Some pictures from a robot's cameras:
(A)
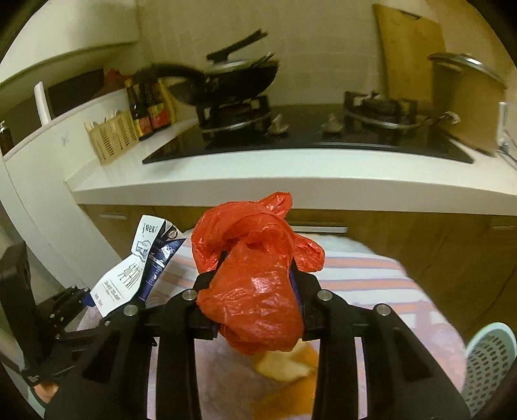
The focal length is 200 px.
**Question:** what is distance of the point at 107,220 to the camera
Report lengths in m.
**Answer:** approximately 0.481 m

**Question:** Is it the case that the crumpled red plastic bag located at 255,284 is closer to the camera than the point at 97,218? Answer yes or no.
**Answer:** yes

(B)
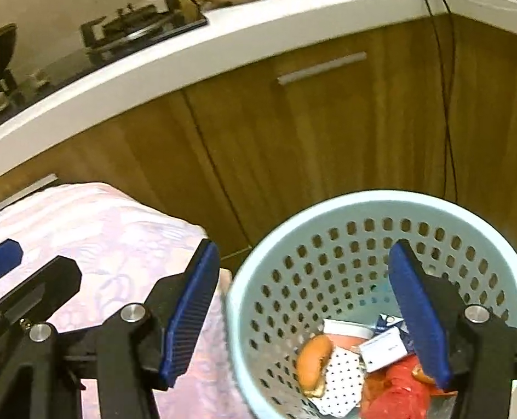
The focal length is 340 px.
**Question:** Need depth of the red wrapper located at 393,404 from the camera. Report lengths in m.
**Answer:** approximately 0.286 m

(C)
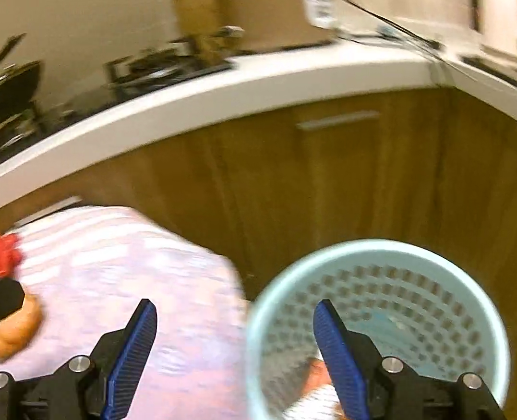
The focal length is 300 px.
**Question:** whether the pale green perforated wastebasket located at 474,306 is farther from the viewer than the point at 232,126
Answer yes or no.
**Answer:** no

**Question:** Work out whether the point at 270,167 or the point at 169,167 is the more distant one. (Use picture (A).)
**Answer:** the point at 169,167

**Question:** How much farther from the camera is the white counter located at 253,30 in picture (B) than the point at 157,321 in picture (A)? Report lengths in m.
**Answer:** 0.328 m

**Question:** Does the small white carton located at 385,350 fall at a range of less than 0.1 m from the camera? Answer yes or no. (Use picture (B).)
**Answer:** no

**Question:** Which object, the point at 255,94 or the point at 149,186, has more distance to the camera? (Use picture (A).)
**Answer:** the point at 255,94

